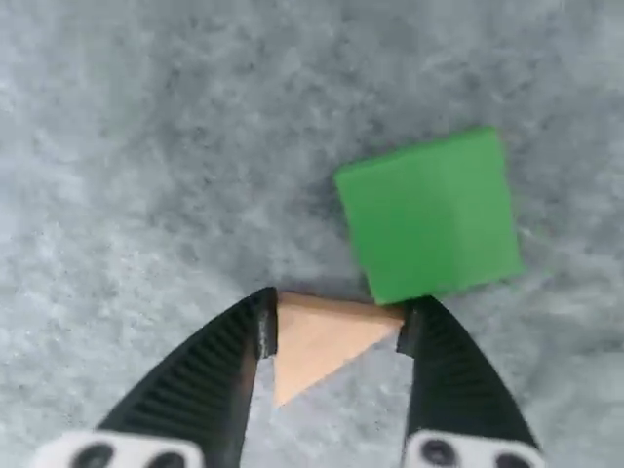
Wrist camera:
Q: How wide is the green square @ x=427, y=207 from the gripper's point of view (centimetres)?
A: Probably around 3.4 centimetres.
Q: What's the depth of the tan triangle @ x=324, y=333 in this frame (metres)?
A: 0.113 metres.
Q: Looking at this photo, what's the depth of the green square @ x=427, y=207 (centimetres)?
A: I'd say 9.4 centimetres.
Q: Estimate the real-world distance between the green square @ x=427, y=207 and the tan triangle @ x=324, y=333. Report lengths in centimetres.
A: That's roughly 4.3 centimetres.
